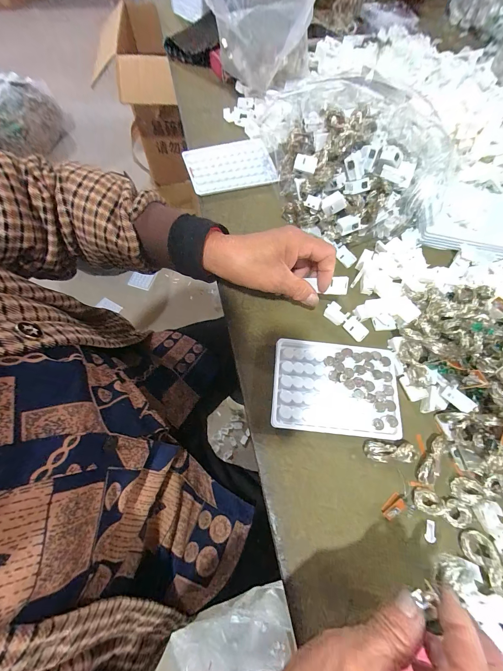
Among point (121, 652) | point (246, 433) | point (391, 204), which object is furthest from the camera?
point (246, 433)

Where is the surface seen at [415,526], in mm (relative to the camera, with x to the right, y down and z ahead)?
(153, 177, 254)

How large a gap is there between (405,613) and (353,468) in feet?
0.354

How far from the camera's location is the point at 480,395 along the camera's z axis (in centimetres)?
28.9

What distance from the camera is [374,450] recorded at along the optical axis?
0.873ft

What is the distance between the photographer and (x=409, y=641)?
0.160 meters

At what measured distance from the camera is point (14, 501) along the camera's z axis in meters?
0.169

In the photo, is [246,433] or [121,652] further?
[246,433]

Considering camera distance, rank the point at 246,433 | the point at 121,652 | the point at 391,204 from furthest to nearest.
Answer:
the point at 246,433 > the point at 391,204 > the point at 121,652

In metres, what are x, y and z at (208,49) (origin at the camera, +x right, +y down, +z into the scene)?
(-0.078, -0.528, 0.499)

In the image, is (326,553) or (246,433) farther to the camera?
(246,433)

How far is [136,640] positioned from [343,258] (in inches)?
18.71

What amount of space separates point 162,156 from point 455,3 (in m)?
1.026

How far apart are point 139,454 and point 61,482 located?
7.4 centimetres

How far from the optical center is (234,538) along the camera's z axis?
0.378m

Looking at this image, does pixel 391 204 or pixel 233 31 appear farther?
pixel 233 31

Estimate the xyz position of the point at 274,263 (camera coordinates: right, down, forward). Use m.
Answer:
(0.024, -0.071, 0.268)

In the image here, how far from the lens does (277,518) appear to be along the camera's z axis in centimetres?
25.2

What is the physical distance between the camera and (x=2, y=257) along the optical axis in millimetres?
249

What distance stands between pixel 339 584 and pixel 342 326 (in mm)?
240

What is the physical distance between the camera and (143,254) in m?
0.296

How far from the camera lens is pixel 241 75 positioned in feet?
1.540

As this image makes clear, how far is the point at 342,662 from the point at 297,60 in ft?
2.284
